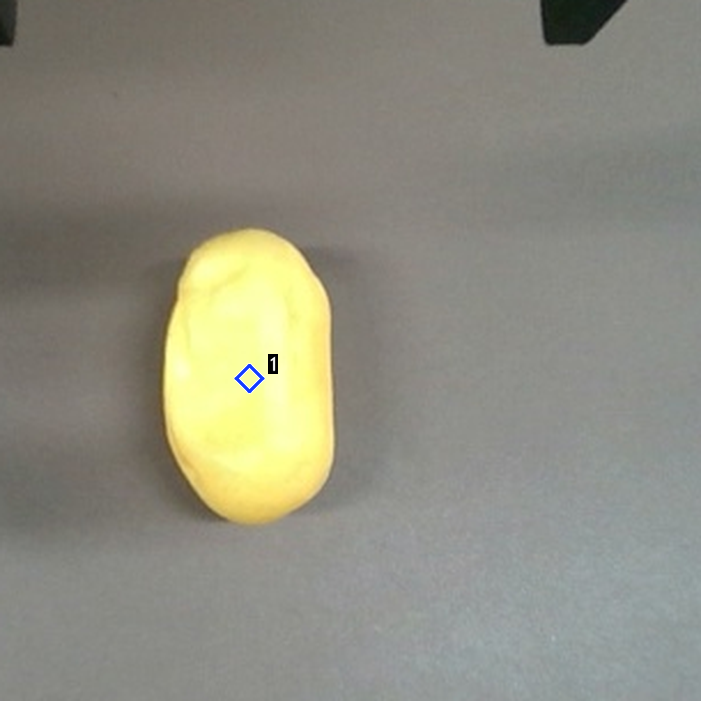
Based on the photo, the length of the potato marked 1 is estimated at 92 mm.
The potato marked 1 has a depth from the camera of 267 mm.
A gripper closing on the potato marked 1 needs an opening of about 53 mm.
